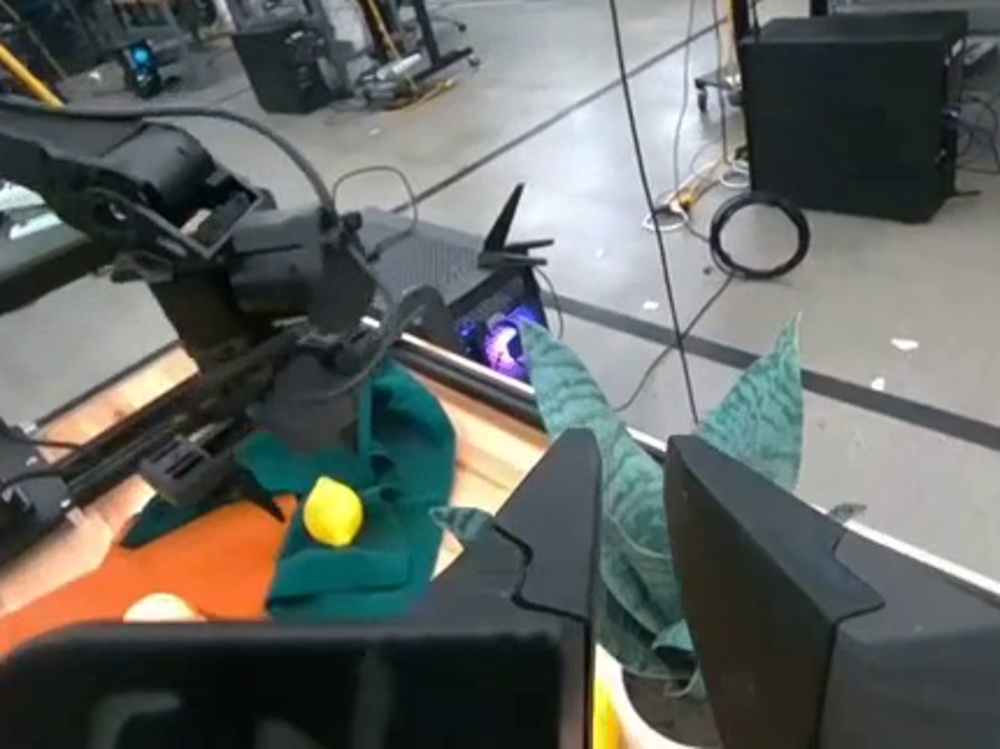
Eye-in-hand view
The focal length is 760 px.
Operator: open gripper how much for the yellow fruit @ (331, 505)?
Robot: 1.8 in.
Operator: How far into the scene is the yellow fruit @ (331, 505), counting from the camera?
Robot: 22.8 in.
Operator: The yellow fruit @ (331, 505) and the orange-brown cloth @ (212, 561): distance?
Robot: 4.2 in.
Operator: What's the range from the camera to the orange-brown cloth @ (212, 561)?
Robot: 23.2 in.
